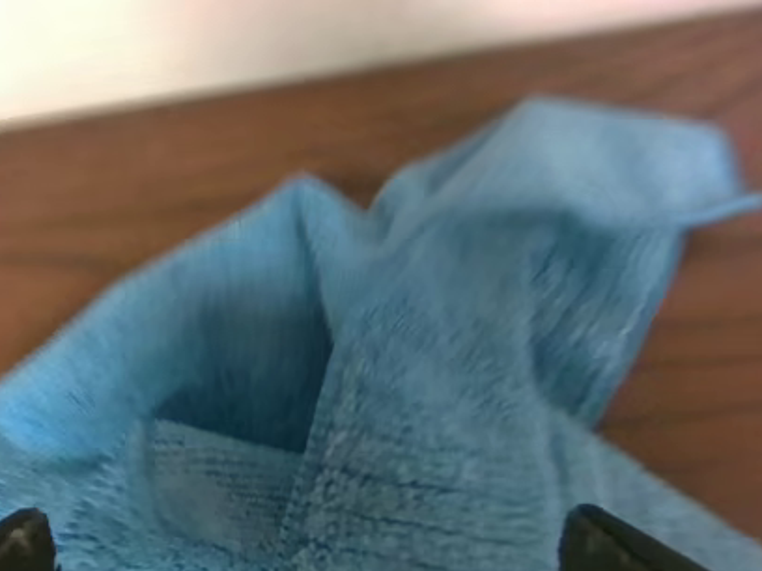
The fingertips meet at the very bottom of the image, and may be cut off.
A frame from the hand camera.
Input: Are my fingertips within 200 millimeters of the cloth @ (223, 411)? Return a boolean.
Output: True
